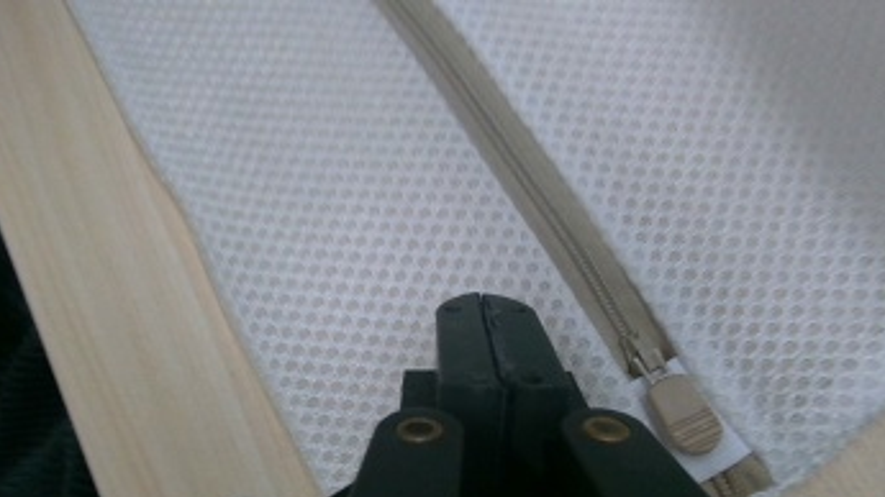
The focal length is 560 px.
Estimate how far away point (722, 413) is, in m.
0.124
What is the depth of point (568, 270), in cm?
13.3
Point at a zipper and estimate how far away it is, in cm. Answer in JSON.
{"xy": [688, 426], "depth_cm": 12.4}
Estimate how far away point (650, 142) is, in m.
0.135
